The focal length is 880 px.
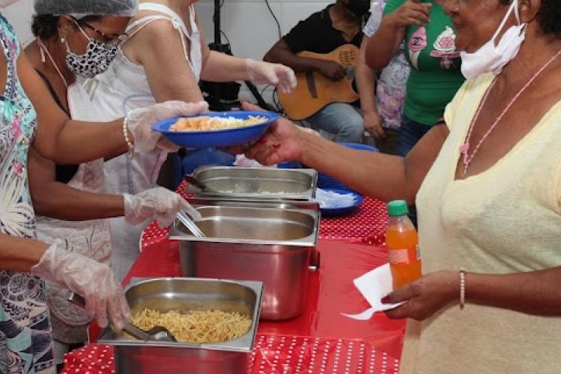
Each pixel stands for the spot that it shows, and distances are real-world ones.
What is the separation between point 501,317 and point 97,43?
1.43 meters

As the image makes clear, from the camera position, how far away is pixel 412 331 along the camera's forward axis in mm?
1788

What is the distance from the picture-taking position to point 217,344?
4.68ft

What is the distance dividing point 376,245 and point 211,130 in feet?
2.16

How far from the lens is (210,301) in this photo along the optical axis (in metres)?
1.76

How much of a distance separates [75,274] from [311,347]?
54 centimetres

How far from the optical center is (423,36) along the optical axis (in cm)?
339

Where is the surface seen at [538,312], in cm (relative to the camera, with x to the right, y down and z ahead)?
(43, 21, 154)

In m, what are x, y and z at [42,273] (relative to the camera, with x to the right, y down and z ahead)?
(-0.48, 0.17, 1.71)

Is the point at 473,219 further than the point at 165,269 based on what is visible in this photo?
No

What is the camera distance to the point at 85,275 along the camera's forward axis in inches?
65.2

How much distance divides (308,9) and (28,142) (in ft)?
14.5

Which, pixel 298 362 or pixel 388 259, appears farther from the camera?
pixel 388 259

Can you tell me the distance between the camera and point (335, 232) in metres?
2.65

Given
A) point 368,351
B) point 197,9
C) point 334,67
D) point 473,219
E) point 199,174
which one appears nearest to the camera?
point 473,219

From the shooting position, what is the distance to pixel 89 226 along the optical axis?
244cm

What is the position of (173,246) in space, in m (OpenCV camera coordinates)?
(-0.30, 0.17, 2.44)

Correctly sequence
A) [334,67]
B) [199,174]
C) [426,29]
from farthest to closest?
1. [334,67]
2. [426,29]
3. [199,174]

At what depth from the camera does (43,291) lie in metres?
1.95

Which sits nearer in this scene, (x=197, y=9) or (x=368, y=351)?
(x=368, y=351)

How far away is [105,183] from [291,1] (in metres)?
3.70

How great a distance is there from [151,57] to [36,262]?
124 centimetres

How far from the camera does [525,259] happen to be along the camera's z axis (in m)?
1.56
